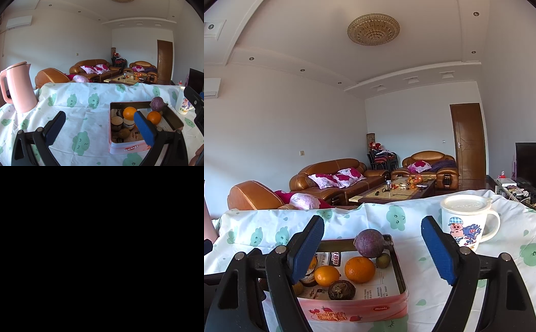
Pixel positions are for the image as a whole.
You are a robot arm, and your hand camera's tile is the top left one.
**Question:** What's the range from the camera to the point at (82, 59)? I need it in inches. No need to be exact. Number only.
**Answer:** 119

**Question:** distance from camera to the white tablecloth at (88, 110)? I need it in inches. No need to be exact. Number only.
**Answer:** 11

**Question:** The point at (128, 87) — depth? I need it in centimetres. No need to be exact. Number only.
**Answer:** 34

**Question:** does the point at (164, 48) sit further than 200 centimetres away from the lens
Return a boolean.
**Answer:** True

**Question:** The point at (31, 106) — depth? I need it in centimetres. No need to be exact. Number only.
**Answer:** 26

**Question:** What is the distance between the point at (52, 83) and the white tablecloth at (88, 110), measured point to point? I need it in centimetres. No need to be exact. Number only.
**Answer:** 25

